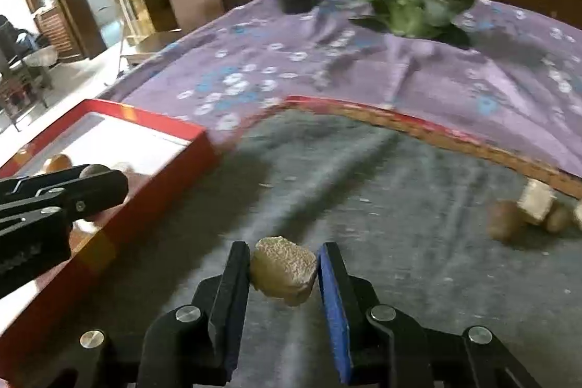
Question: The pale yellow rough chunk seen at (282, 268) stays put; if you carried the brown fruit seen at (505, 223) there, would you move it right or left across the image?
Answer: left

Question: Does the pale yellow rough chunk seen at (282, 268) have a width above 50 millimeters? Answer yes or no.
Answer: no

